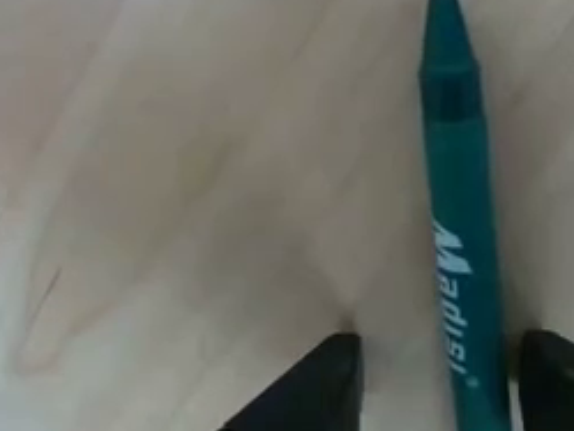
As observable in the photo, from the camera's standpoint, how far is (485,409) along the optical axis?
9.9cm

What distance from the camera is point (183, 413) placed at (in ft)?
0.353

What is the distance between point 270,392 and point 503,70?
0.047 meters

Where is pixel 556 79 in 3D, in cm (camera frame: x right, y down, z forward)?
(3.3, -1.7, 8.8)

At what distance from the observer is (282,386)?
0.085 metres

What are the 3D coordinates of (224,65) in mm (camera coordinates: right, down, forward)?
(-7, -18, 91)

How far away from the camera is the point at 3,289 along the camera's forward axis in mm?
104

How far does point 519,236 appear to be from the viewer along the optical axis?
95 mm

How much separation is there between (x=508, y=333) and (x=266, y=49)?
4.9 cm

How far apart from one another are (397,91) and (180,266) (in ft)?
0.119

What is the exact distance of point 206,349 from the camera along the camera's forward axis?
0.104m

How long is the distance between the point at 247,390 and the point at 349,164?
3.6cm

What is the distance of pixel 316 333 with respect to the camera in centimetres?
10.2

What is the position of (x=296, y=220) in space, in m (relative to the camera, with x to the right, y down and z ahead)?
(0.001, 0.001, 0.097)

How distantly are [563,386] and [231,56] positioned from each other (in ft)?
0.180

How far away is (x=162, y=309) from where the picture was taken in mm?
103

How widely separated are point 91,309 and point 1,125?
0.026 metres

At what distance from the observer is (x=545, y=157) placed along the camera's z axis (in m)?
0.092
